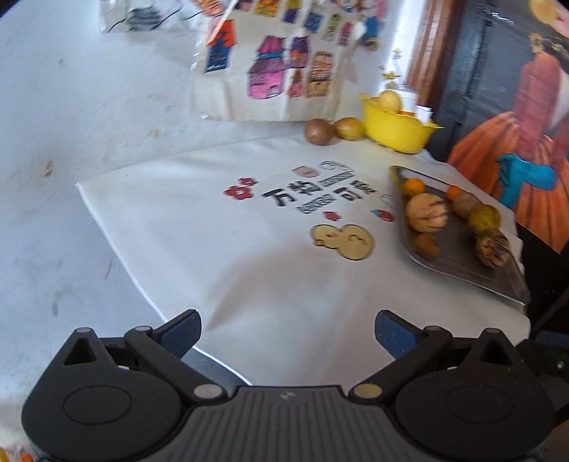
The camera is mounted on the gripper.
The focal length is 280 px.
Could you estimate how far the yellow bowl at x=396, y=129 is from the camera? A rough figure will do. 55 cm
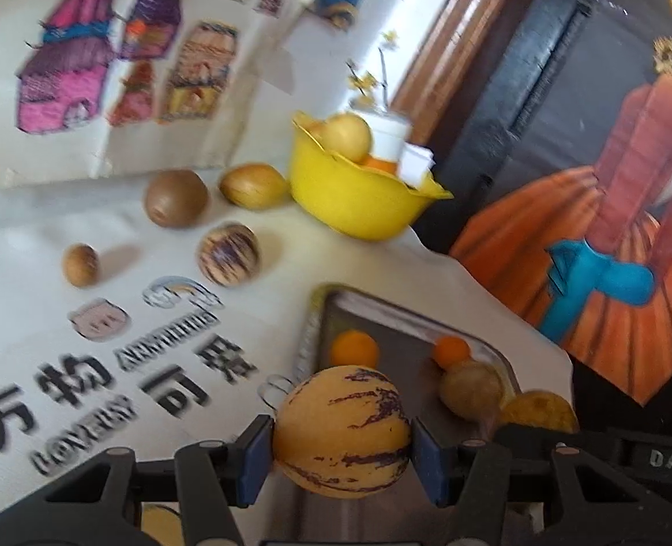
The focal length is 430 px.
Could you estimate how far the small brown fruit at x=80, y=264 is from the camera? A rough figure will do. 24 cm
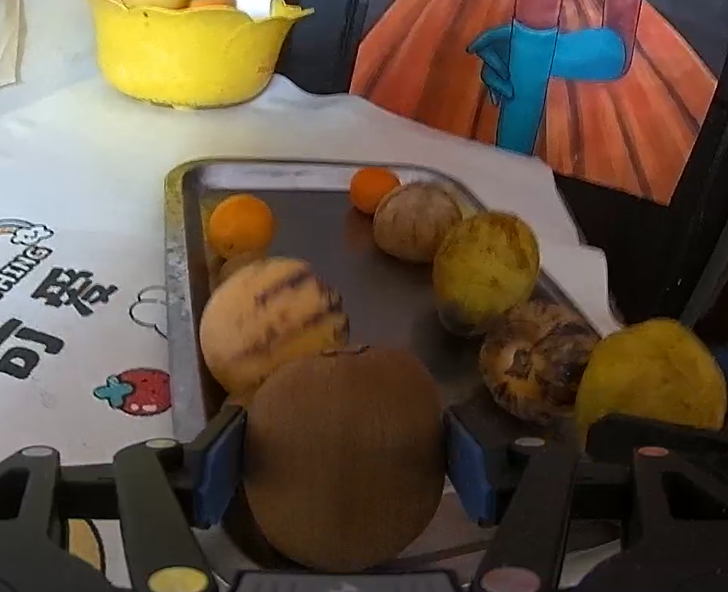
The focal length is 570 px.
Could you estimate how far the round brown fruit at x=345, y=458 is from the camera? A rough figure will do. 12 cm
